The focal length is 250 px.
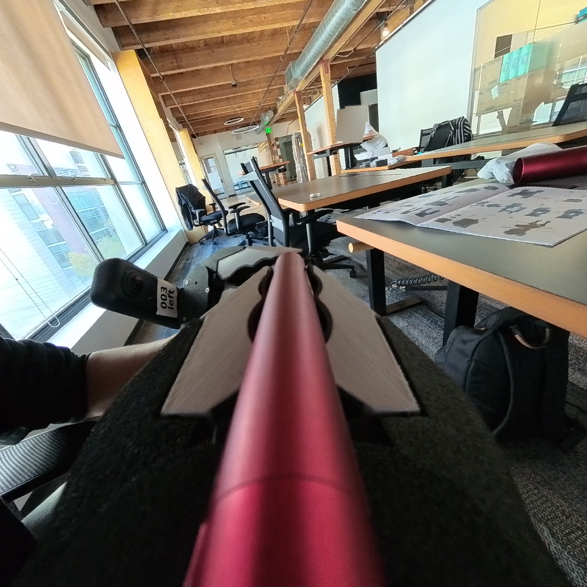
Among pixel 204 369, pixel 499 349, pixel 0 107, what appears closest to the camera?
pixel 204 369

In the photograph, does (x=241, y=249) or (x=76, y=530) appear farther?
(x=241, y=249)

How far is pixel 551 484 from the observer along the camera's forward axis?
2.224 ft

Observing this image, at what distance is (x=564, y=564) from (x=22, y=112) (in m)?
2.978

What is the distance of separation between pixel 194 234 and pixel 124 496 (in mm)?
5063

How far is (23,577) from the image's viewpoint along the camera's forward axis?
4.0 centimetres

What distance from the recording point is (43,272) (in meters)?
1.631

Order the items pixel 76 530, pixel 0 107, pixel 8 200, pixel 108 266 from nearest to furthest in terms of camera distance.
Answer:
1. pixel 76 530
2. pixel 108 266
3. pixel 0 107
4. pixel 8 200

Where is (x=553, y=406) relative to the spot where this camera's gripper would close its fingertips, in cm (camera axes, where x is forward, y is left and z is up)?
(49.1, -68.1, -31.0)

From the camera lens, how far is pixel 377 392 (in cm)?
6.7

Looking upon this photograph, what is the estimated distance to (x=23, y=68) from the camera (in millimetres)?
1630

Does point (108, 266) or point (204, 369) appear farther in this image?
point (108, 266)

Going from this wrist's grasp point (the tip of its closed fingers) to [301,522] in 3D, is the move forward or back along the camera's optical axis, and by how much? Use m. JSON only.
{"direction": "back", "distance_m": 0.110}

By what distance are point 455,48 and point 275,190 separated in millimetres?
5071

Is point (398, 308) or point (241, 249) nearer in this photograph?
point (241, 249)

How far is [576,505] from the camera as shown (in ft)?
2.072

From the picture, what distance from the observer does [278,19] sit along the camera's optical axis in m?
4.361

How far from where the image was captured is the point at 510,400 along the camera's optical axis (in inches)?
24.78

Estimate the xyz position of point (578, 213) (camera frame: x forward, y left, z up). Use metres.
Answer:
(0.378, -0.438, 0.123)

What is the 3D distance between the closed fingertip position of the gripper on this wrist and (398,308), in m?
1.492

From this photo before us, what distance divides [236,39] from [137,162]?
3482 millimetres

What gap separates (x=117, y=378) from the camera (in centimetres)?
34.0

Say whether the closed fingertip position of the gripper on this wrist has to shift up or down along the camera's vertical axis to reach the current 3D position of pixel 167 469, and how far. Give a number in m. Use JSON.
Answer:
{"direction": "down", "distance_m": 0.050}

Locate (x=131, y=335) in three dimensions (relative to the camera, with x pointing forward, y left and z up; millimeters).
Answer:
(1892, 1249, -321)

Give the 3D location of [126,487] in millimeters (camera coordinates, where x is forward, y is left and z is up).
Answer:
(46, 31, -37)

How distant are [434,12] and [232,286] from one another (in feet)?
23.100
